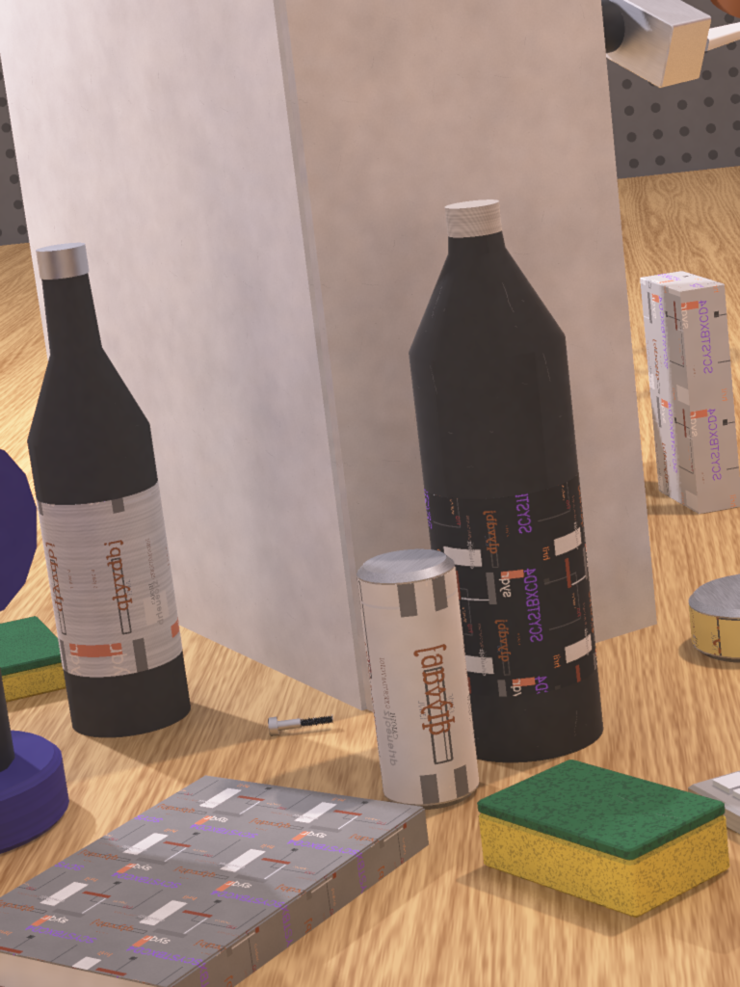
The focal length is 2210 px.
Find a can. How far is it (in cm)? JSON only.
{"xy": [418, 678], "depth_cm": 117.5}
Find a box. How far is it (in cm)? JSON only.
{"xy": [691, 390], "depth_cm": 168.7}
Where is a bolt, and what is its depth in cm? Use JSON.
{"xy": [295, 723], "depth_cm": 133.6}
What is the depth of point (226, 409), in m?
1.44
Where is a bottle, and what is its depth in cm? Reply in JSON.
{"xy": [102, 523], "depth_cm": 133.6}
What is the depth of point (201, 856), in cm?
111.8
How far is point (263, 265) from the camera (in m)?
1.35
